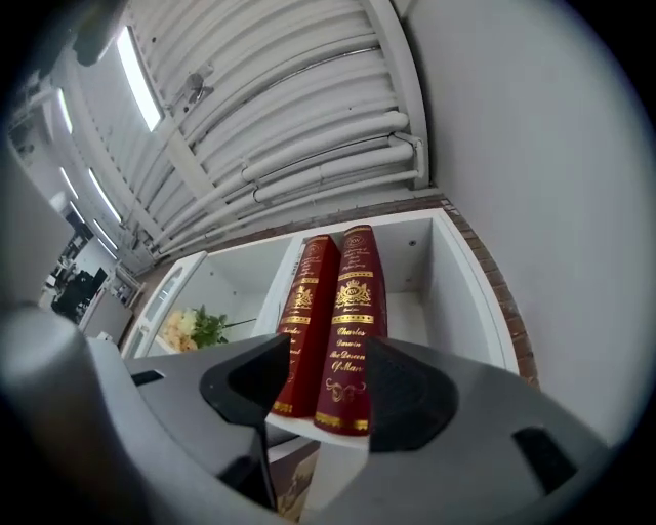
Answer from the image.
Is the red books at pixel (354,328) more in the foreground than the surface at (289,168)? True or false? True.
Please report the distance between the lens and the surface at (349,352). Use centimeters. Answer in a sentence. Measured from the camera, the surface at (349,352) is 13.4cm away.
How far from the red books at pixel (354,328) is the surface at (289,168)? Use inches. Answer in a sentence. A string stretched from the surface at (289,168) to the red books at pixel (354,328) would measure 53.3in.
